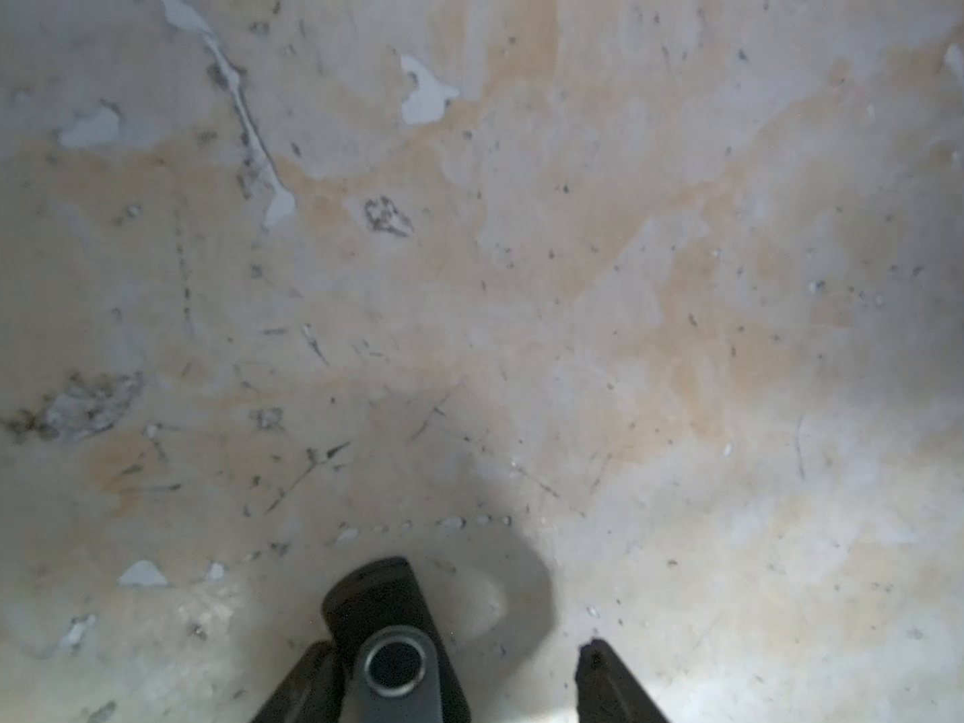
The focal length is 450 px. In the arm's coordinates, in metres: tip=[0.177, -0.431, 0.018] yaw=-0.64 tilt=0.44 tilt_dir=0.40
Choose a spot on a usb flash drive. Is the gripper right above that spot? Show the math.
Usb flash drive: at (380, 600)
Going straight down, the gripper lands at: (465, 644)
Offset right in the picture ≈ -0.019 m
Offset up in the picture ≈ 0.016 m
Picture right, in the arm's axes = (cos(yaw), sin(yaw)) = (cos(-0.64), sin(-0.64)) = (0.802, -0.597)
Picture up, in the arm's axes = (-sin(yaw), cos(yaw)) = (0.597, 0.802)
Move = offset right × picture right + offset up × picture up = -0.019 × (0.802, -0.597) + 0.016 × (0.597, 0.802) = (-0.006, 0.024) m
New position = tip + move = (0.177, -0.431) + (-0.006, 0.024) = (0.171, -0.407) m
Length of the move = √((-0.006)² + 0.024²) = 0.025 m
Lined up (within 0.02 m)? 0.025 ≥ 0.02, so no
